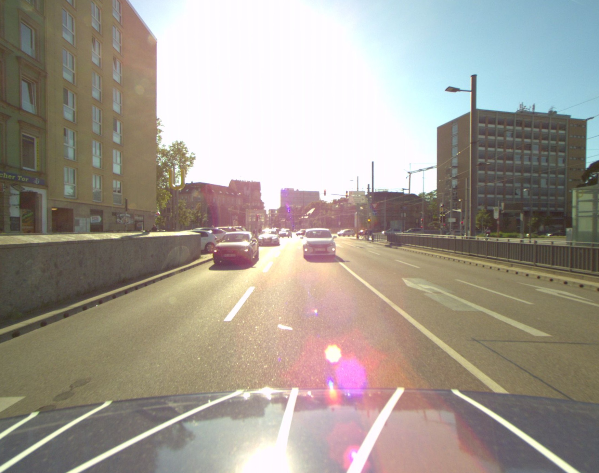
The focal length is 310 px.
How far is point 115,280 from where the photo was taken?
323 inches

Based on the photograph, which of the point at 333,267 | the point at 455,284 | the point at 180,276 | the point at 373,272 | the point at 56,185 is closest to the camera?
the point at 455,284

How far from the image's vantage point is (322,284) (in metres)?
9.41

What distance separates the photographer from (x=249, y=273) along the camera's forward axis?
11484 mm

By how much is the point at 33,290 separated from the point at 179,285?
4041 millimetres

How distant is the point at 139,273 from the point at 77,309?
124 inches

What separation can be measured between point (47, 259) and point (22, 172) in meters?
16.7

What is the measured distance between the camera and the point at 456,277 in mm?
11333

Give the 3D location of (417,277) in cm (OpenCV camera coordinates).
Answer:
(415, 143, 1107)

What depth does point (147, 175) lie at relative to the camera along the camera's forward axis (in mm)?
32782

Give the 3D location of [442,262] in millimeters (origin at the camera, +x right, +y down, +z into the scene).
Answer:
(7466, 1360, 16446)

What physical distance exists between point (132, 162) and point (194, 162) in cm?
2293

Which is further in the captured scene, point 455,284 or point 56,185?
point 56,185

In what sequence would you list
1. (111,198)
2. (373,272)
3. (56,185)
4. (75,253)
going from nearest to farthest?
(75,253) → (373,272) → (56,185) → (111,198)

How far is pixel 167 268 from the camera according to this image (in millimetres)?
11428

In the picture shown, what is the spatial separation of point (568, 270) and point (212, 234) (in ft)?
56.7

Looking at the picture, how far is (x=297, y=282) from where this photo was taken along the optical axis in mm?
9605

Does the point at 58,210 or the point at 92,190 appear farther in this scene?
the point at 92,190

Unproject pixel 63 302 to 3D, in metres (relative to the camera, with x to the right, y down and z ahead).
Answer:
(-4.90, 1.36, 6.39)

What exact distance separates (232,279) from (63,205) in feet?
58.3

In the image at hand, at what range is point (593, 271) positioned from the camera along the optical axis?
901 centimetres

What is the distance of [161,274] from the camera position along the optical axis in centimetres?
1090

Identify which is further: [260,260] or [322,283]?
[260,260]
